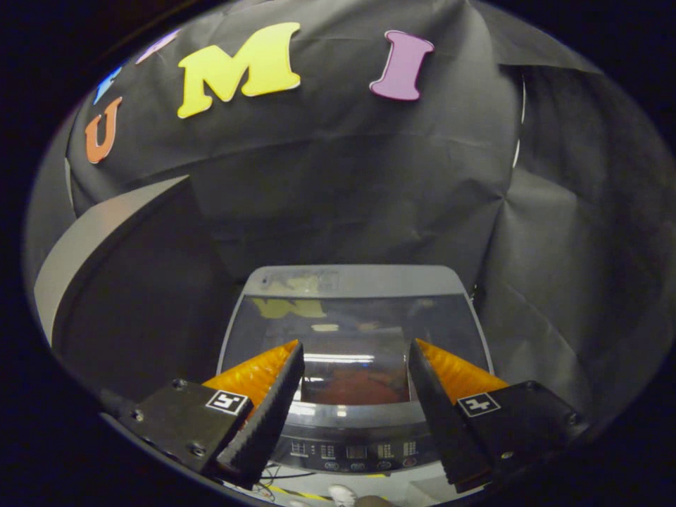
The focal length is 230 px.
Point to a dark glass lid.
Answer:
(356, 331)

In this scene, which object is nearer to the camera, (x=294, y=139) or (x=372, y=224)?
(x=294, y=139)

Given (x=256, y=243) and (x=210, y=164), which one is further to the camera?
(x=256, y=243)

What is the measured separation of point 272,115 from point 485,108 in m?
0.560

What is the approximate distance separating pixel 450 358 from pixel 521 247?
2.239 ft

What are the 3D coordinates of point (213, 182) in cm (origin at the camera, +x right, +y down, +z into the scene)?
(-35.4, -22.9, 55.7)

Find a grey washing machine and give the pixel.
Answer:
(356, 282)

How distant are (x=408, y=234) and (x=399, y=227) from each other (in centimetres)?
3.8

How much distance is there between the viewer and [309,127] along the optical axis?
484 mm

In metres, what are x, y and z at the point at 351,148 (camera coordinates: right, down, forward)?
(0.028, -0.304, 0.530)

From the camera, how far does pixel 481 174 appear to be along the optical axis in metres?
0.537

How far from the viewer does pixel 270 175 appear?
0.564m

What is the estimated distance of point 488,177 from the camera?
53.8cm

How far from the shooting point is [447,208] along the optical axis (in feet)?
2.028

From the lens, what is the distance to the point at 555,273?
432 mm

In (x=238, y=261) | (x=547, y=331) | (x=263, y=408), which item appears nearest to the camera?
(x=263, y=408)

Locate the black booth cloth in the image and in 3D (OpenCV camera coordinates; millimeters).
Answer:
[356,176], at (45, -235, 580)

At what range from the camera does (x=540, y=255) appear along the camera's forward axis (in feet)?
1.599

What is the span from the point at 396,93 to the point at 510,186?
1.515 ft

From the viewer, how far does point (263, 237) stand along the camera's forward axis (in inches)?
27.13
